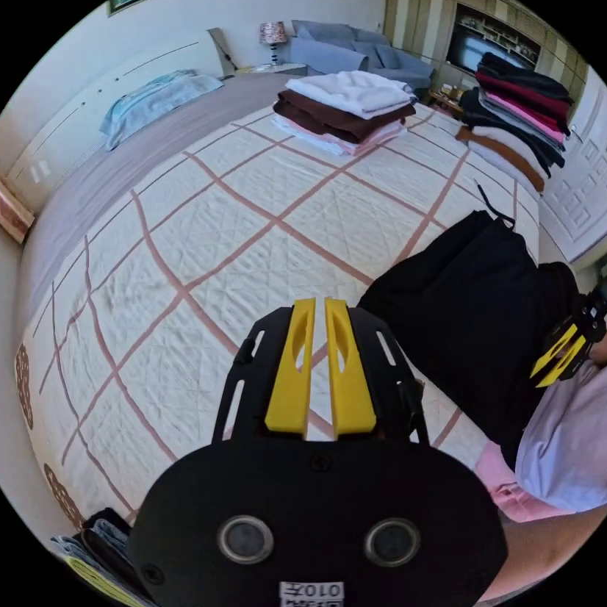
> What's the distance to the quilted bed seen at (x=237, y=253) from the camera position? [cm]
about 30.6 centimetres
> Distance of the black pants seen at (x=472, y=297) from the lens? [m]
about 0.241 metres
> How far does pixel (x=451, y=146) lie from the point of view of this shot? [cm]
about 43.4 centimetres
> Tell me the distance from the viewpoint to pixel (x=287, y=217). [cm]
about 32.6 centimetres
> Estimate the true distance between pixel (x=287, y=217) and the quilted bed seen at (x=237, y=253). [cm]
about 10.2 centimetres
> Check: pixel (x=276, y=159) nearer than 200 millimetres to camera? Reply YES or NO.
NO
